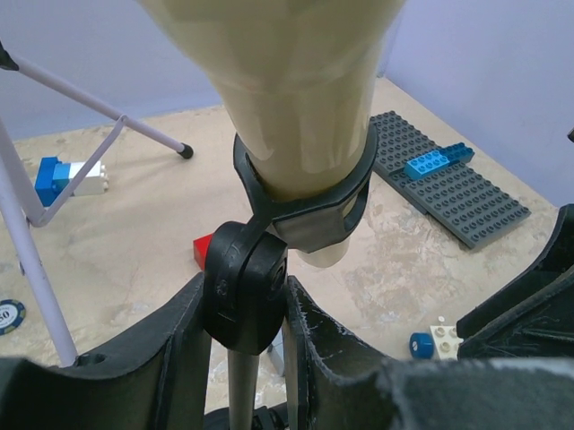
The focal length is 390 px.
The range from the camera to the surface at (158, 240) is 0.469 m.
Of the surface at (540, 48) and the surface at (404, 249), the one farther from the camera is the surface at (540, 48).
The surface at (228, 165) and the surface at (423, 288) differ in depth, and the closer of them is the surface at (423, 288).
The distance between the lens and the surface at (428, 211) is 0.556 m.
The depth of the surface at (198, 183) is 0.550 m.
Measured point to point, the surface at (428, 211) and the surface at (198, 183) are 0.330 m apart.
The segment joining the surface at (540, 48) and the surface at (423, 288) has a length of 0.425 m.
